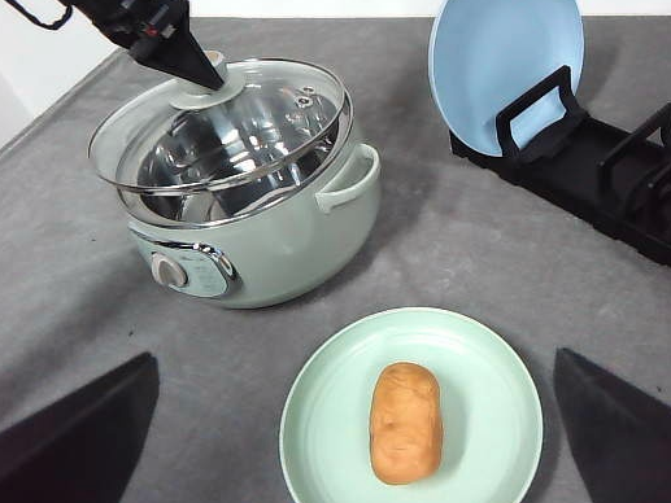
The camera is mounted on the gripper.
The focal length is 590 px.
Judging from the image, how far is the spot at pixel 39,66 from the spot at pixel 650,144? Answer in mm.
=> ~1427 mm.
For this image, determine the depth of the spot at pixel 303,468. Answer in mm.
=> ~458 mm.
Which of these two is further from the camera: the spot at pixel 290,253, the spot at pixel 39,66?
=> The spot at pixel 39,66.
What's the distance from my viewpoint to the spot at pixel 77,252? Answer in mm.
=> ~730 mm.
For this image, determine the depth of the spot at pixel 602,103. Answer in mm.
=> ~663 mm.
